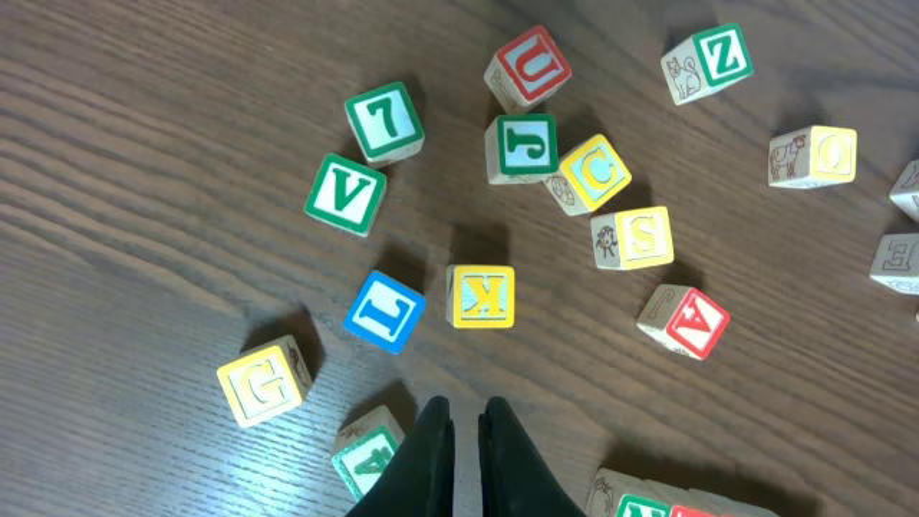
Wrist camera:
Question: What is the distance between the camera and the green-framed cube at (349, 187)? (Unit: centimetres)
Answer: 21.6 centimetres

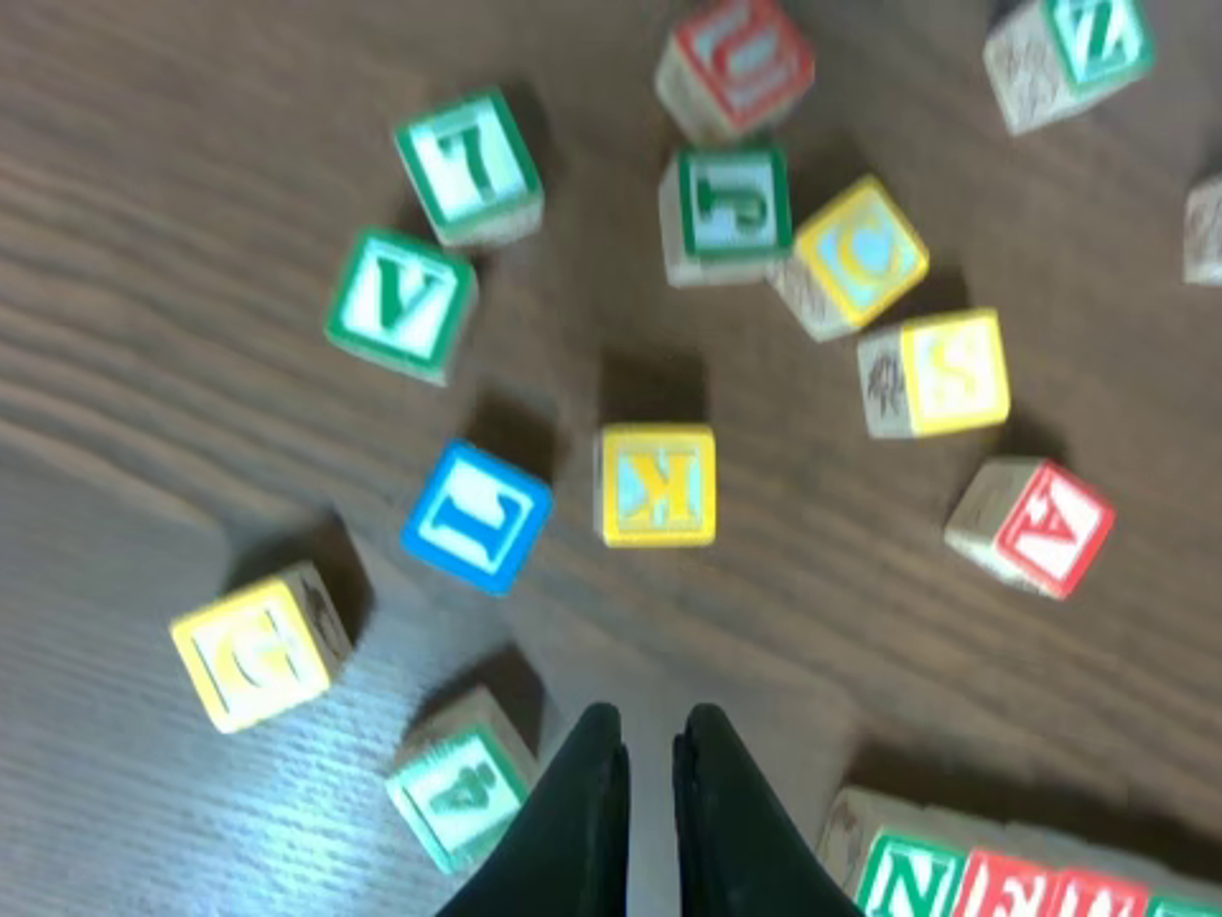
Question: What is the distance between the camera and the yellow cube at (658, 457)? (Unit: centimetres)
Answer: 21.9 centimetres

